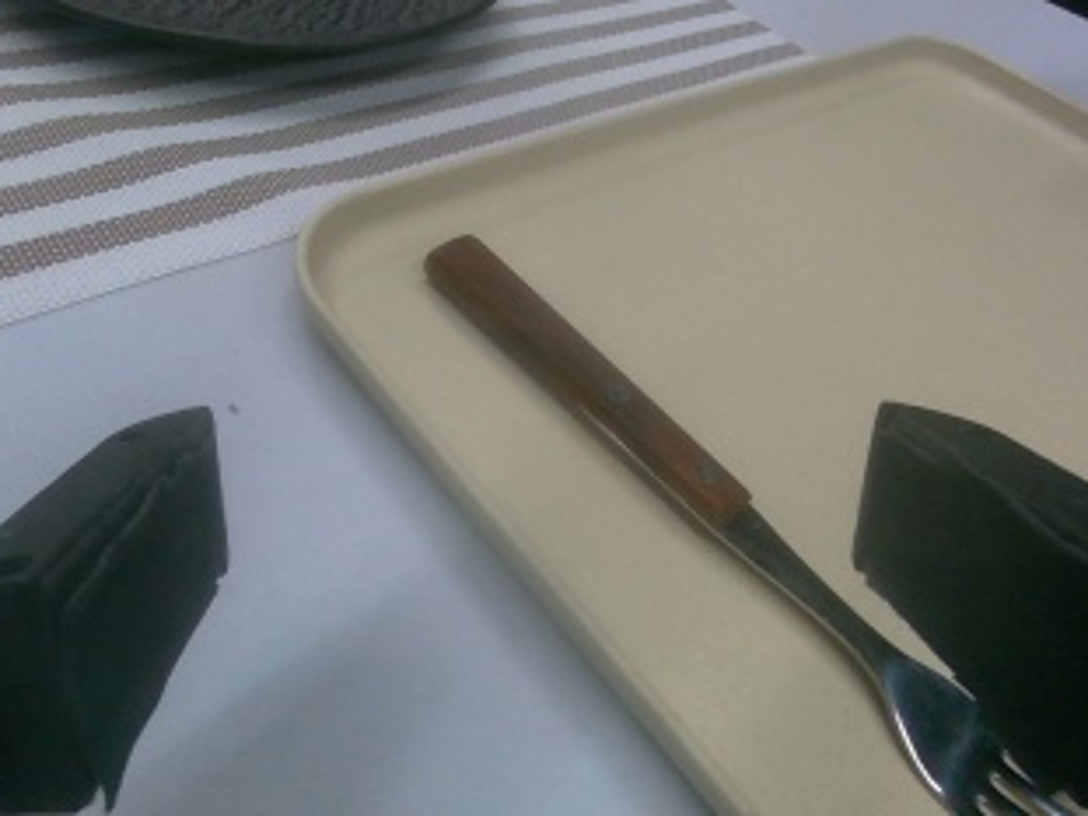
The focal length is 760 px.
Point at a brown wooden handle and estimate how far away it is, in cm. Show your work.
Pixel: (474, 278)
Opposite edges: (441, 248), (730, 518)
Size in the image = sqrt((730 - 441)^2 + (518 - 248)^2) = 396 px
Actual size: about 9.7 cm
Depth = focal length * actual size / size in the image = 760 * 9.7 / 396 = 18.6 cm
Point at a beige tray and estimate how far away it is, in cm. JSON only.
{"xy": [848, 232], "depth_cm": 26.2}
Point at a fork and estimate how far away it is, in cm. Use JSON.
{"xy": [974, 779], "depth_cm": 14.0}
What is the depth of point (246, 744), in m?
0.126
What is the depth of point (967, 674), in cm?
7.6
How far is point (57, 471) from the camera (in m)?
0.151
